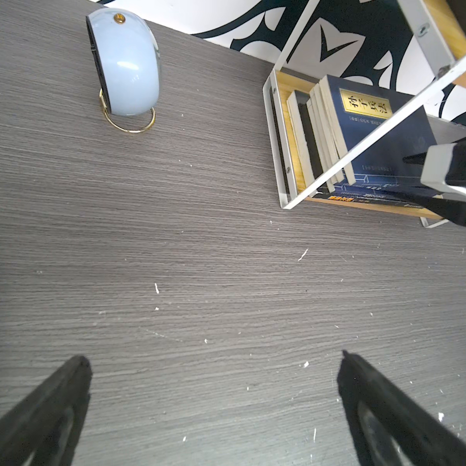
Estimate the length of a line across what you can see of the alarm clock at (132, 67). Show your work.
Actual size ≈ 5.7 cm
Edges: (98, 74), (159, 63)
Size in the image = sqrt((159 - 98)^2 + (74 - 63)^2) = 62 px
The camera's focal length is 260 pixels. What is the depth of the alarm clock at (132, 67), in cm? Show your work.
Depth = focal length * actual size / size in the image = 260 * 5.7 / 62 = 23.9 cm
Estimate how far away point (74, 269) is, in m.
0.236
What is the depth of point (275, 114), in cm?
39.1
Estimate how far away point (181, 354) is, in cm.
24.1
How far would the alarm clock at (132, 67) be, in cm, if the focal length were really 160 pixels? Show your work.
Depth = focal length * actual size / size in the image = 160 * 5.7 / 62 = 14.7 cm
